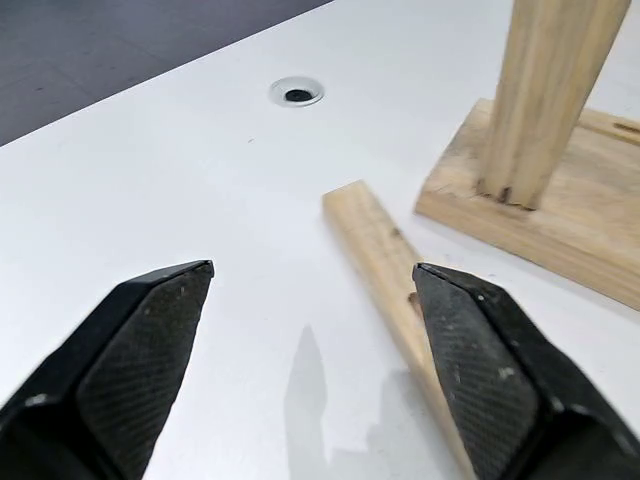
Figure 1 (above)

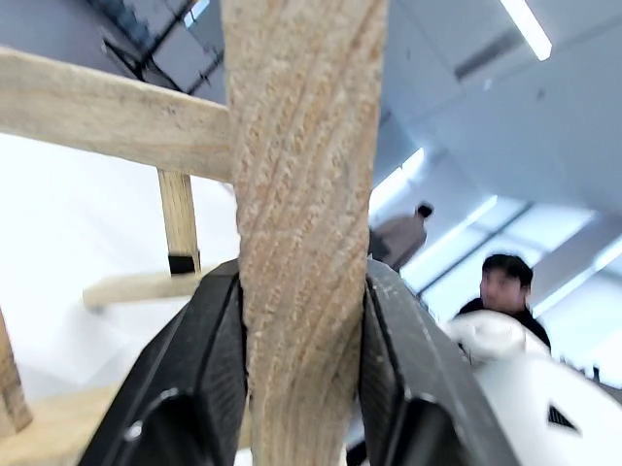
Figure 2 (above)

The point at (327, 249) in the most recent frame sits 6.6 centimeters from the camera.
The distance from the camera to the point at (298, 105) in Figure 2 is 6.4 centimeters.
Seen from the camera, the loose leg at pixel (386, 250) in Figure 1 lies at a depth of 19.1 centimeters.
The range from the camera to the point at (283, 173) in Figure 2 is 6.5 centimeters.
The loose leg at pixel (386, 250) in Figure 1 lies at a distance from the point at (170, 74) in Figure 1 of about 36.2 centimeters.
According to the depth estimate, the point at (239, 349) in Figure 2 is 6.7 centimeters from the camera.
